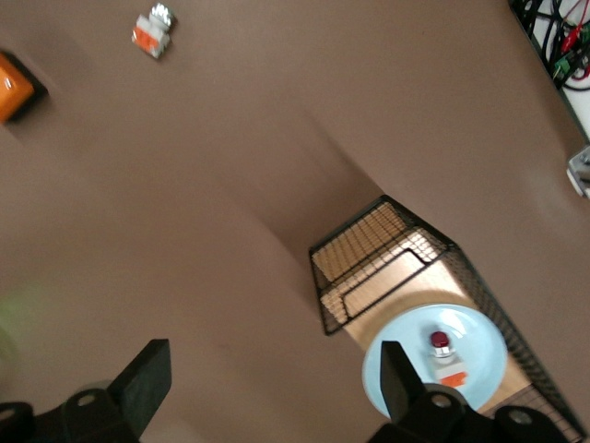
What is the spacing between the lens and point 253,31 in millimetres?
508

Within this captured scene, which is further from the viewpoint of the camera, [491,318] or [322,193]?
[322,193]

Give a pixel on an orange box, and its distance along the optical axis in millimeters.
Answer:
(14, 85), 470 millimeters

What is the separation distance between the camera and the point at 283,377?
2.172 ft

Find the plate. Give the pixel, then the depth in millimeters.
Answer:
(479,344), 469 millimeters

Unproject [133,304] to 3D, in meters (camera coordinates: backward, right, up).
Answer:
(-0.615, -0.285, -0.136)

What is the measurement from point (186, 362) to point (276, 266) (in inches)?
9.83

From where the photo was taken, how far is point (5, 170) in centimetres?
55.2

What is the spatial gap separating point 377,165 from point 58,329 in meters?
0.62

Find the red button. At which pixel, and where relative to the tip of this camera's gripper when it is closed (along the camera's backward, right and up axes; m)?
(442, 344), offset (-0.287, 0.193, -0.089)

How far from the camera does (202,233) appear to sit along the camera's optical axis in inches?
23.05

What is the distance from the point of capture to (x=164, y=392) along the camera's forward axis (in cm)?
14.5

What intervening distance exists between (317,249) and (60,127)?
43.7 centimetres

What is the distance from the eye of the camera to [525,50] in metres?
0.52

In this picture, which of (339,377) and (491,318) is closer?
(491,318)

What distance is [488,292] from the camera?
352 mm

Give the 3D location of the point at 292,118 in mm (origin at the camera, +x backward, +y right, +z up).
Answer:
(-541, -8, 162)

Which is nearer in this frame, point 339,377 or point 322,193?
point 322,193

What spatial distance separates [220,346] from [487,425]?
597mm

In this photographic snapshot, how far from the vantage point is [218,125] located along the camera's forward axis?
0.54 m
